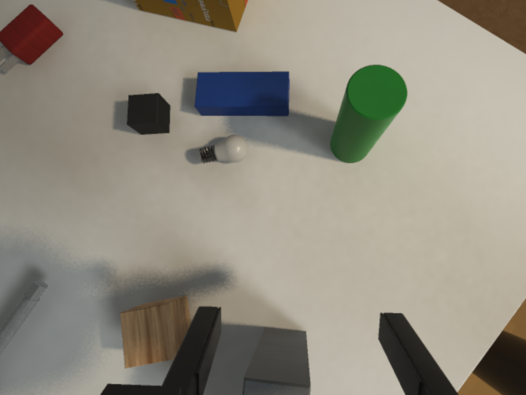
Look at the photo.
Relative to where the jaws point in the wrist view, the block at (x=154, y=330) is 4 centimeters down.
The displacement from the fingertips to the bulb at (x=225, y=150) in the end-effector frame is 5 centimeters to the left, 6 centimeters up and 10 centimeters forward.
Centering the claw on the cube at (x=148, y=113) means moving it 10 centimeters to the left and 9 centimeters up.
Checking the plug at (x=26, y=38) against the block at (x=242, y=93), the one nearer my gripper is the block.
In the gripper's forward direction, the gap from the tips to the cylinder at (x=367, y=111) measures 4 centimeters.
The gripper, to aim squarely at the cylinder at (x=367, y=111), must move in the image up.
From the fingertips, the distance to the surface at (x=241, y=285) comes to 10 centimeters.
